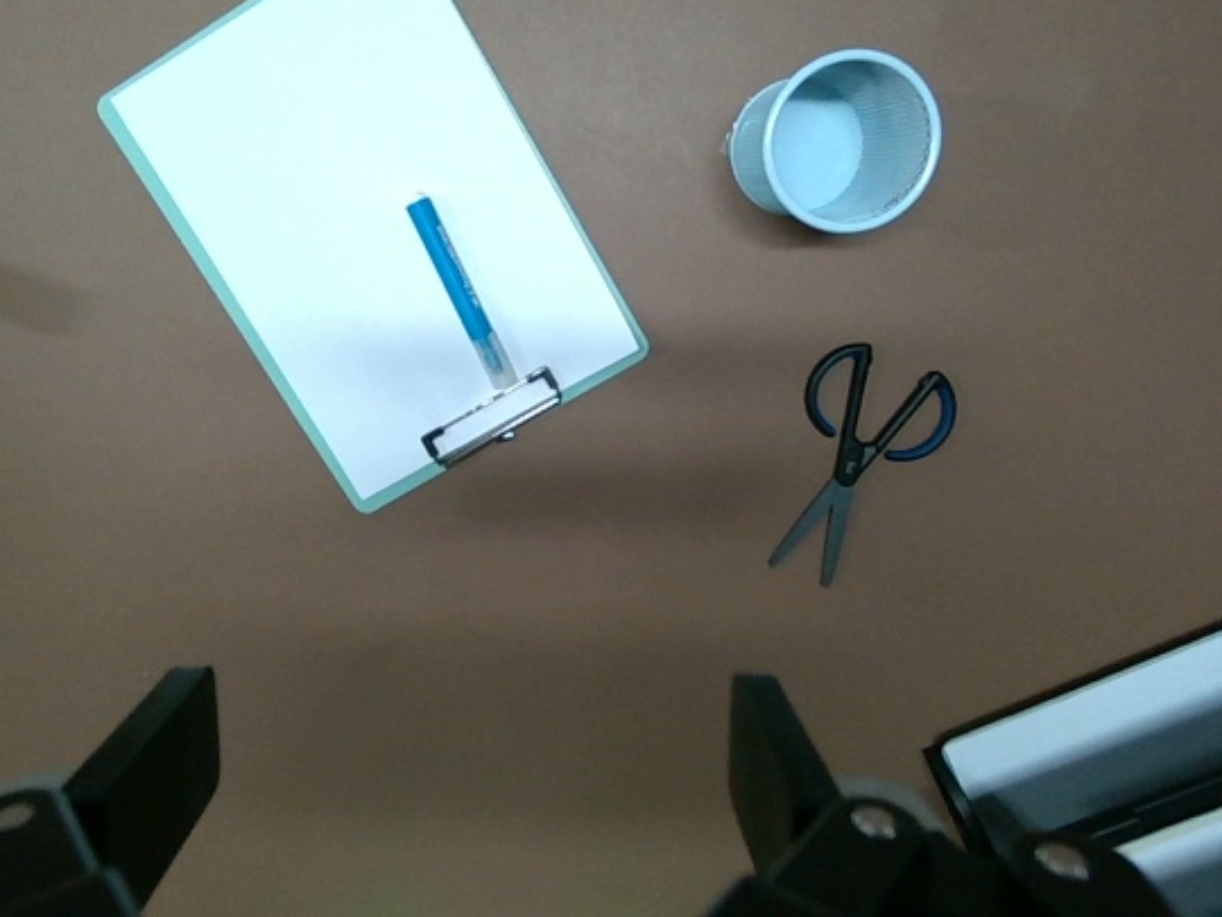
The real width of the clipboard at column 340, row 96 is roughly 220 millimeters.
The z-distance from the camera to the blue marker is 533 millimeters.
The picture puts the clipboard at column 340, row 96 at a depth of 535 millimeters.
